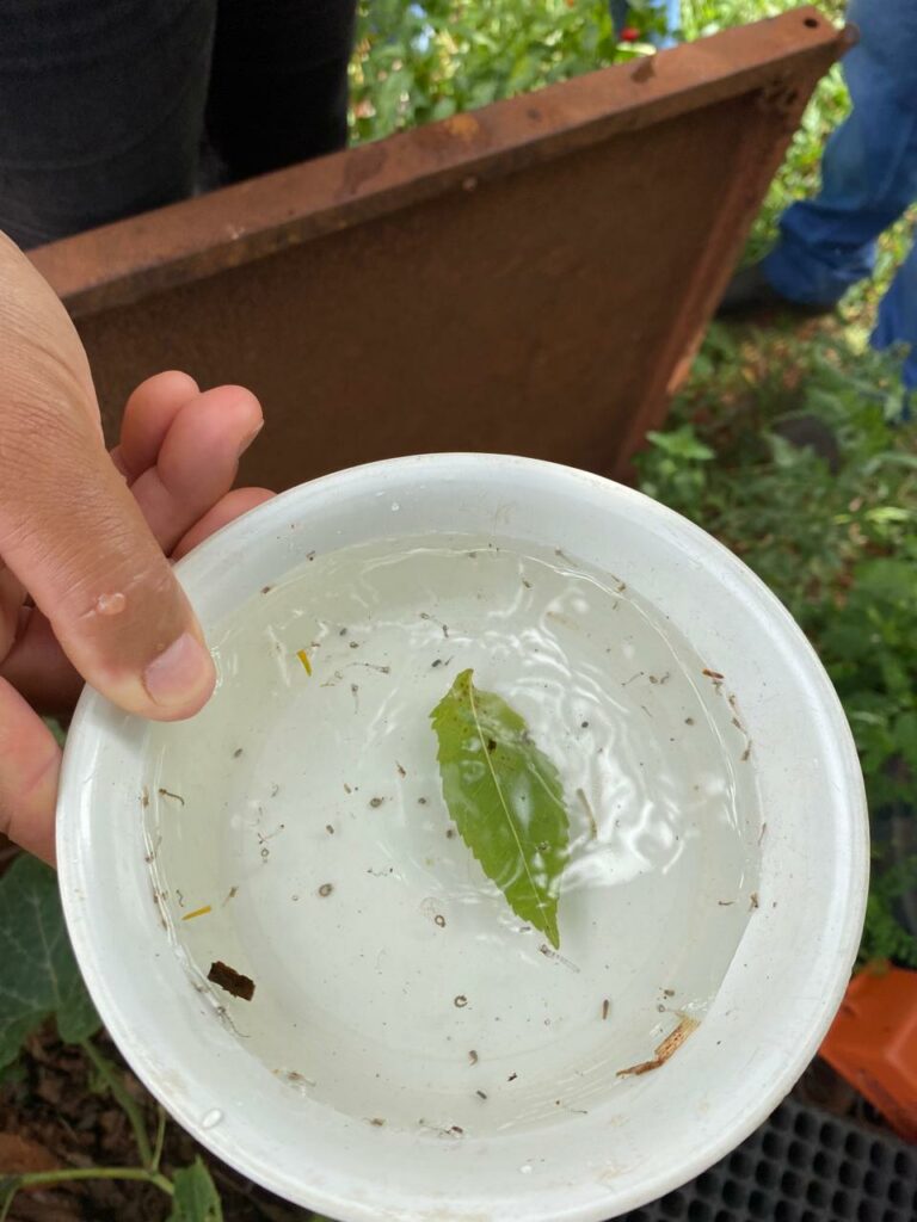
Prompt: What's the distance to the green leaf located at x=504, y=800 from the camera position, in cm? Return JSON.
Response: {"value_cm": 25}

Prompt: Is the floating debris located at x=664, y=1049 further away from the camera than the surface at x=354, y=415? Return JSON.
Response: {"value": false}

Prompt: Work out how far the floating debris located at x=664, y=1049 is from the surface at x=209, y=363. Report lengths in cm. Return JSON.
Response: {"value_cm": 18}

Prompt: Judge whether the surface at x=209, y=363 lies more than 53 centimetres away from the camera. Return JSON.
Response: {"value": false}

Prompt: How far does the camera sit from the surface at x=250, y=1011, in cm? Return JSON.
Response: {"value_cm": 24}

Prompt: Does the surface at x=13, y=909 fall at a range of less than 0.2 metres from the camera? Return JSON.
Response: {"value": false}

